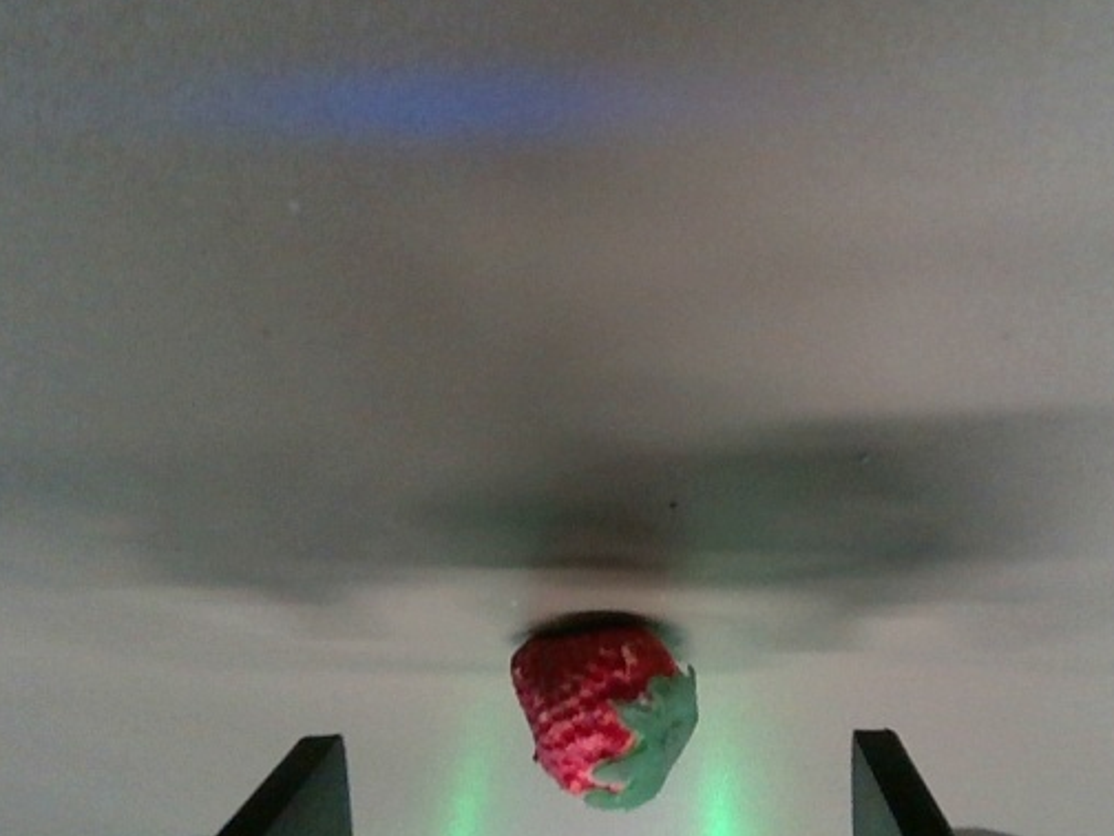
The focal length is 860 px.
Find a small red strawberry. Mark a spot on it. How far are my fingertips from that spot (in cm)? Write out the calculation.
Where the fingertips would meet: at (601, 744), depth ≈ 16.4 cm
Small red strawberry: at (604, 693), depth ≈ 15.0 cm
Ahead = object depth - fingertip depth = 15.0 - 16.4 = -1.4 cm
Right of the fingertips ≈ 0.1 cm
Down from the fingertips ≈ -1.4 cm
Distance = √(ahead² + right² + down²) = √((-1.4)² + 0.1² + (-1.4)²) = 2.0 cm
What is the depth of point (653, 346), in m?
0.102
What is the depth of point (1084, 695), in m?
0.185
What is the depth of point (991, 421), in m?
0.111
